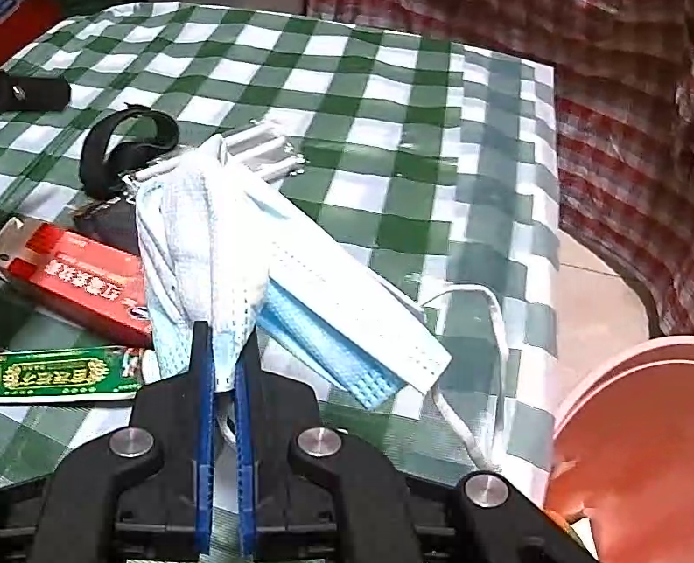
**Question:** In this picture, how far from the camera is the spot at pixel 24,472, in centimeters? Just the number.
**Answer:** 18.6

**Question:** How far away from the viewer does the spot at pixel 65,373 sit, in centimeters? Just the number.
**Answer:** 21.4

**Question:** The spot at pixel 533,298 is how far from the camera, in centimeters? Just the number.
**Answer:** 26.0

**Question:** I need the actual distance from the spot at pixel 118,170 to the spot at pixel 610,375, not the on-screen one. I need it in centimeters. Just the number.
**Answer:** 30.6

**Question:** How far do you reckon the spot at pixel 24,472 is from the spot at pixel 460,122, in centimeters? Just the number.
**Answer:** 32.4

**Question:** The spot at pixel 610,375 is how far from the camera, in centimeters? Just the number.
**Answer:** 27.3

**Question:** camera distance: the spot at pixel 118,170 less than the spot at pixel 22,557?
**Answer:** No.

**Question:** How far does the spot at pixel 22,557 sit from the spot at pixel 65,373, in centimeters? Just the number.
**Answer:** 17.2

